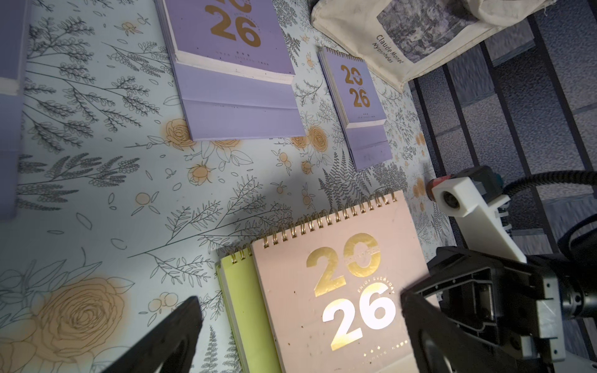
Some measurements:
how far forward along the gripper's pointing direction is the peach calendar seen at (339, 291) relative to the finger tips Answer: 60 millimeters.
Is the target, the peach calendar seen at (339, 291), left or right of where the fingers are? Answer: Right.
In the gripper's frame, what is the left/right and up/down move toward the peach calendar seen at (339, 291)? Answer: Right: 33 millimeters, down: 69 millimeters.
